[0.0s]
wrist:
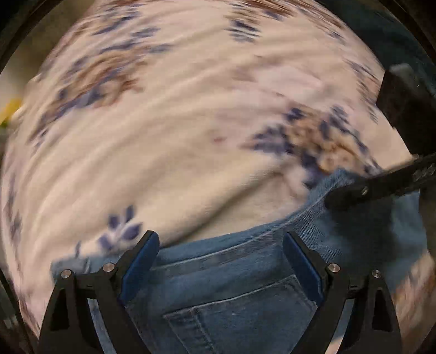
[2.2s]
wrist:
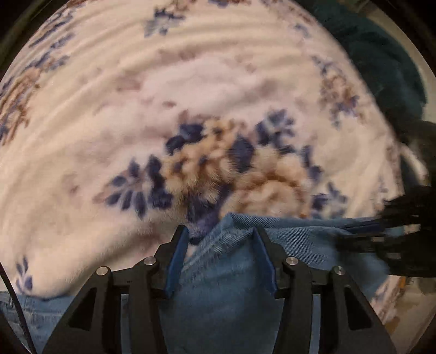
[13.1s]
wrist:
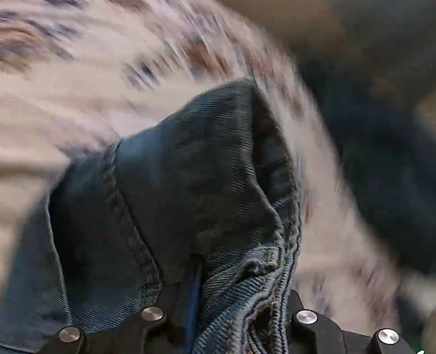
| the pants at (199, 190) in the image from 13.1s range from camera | 12.8cm |
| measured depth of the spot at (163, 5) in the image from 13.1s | 74.9cm |
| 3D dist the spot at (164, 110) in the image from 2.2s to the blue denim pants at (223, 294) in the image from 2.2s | 14.3cm |
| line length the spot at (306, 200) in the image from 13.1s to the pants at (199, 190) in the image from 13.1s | 51.4cm |
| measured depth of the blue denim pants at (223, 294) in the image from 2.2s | 10.0cm |
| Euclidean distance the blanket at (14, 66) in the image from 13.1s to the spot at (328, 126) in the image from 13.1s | 93.0cm |
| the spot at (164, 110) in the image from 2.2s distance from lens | 11.3cm |
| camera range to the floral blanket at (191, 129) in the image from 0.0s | 15.1cm |
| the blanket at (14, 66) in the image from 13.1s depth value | 30.9cm |
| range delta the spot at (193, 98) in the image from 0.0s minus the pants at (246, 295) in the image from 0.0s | 5.0cm |
